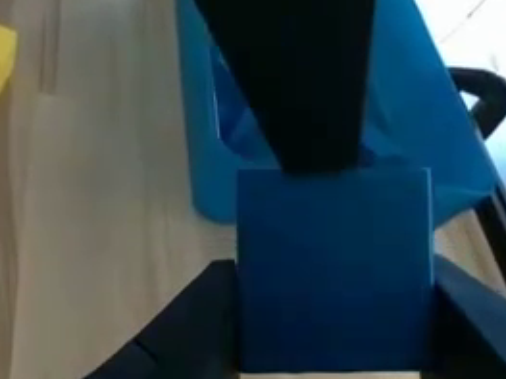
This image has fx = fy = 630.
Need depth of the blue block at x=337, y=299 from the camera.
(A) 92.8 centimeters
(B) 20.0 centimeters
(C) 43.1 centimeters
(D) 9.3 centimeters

(D) 9.3 centimeters

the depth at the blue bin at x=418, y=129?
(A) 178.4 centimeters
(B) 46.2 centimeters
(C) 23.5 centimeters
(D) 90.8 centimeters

(B) 46.2 centimeters

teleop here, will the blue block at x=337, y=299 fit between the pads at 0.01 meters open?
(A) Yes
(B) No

(B) No

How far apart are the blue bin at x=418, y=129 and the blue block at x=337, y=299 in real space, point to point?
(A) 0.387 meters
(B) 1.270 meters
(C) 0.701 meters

(A) 0.387 meters

